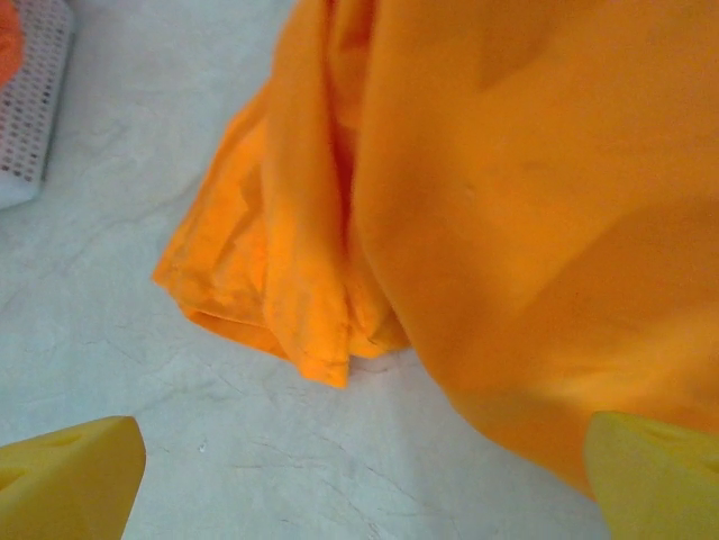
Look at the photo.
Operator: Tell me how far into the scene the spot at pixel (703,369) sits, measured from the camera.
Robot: The depth is 0.137 metres.
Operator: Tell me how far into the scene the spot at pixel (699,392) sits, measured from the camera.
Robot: The depth is 0.139 metres.
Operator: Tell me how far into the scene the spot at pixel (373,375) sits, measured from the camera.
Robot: The depth is 0.281 metres.
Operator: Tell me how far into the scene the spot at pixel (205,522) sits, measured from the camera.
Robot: The depth is 0.314 metres.
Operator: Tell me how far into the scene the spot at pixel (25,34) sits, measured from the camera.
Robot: The depth is 0.517 metres.
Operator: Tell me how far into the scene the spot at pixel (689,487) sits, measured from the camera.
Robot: The depth is 0.065 metres.
